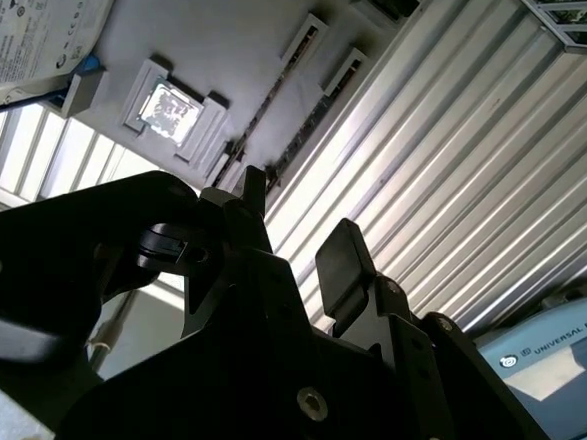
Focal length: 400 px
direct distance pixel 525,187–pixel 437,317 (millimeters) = 277
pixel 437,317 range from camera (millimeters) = 116
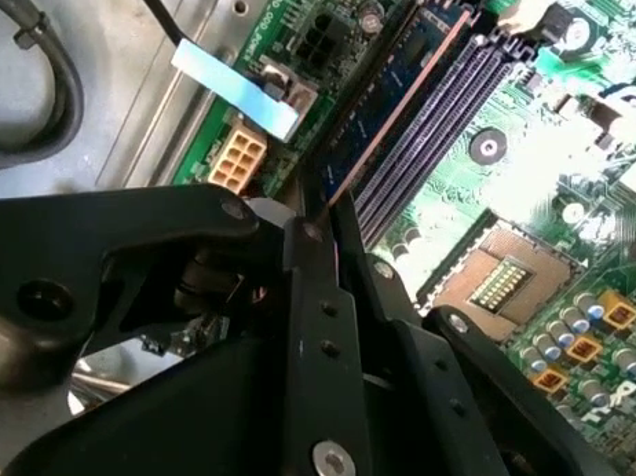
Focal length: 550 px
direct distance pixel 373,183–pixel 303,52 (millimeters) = 47
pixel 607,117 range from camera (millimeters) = 163
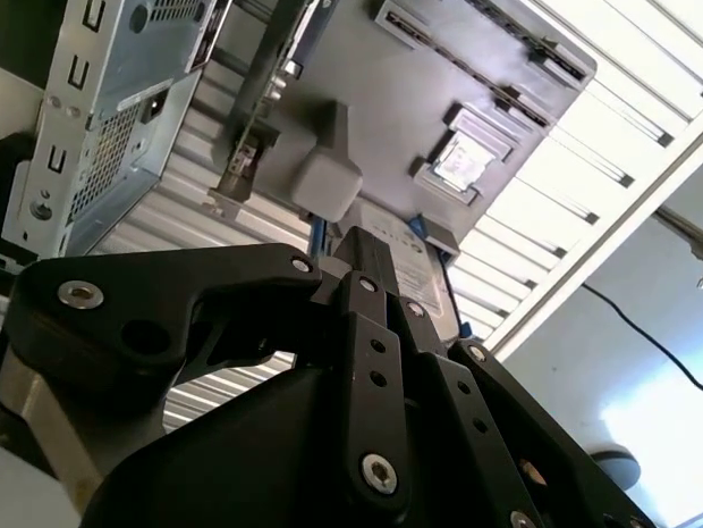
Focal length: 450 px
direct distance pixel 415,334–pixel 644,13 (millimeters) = 329
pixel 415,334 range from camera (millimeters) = 112
